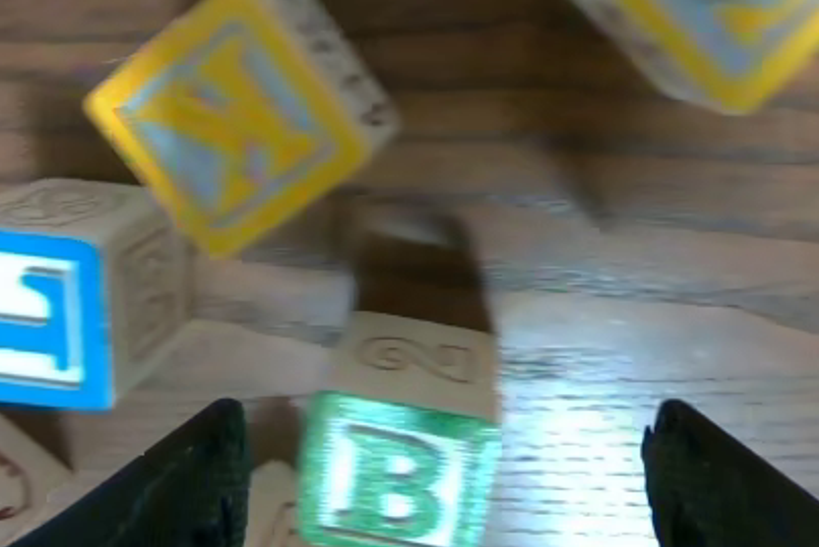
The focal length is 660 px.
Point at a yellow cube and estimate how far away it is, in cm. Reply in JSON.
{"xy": [244, 114], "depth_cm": 9.0}
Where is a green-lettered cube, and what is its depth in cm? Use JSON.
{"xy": [403, 430], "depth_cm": 10.3}
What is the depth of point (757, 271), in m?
0.123
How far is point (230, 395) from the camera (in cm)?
13.9
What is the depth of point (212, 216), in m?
0.095
